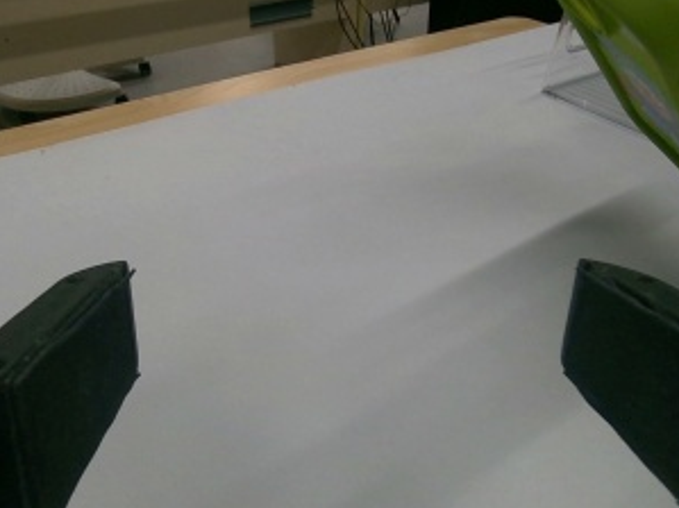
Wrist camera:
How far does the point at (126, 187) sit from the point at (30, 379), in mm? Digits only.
269
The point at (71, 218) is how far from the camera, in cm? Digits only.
27.6
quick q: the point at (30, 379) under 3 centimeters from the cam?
No
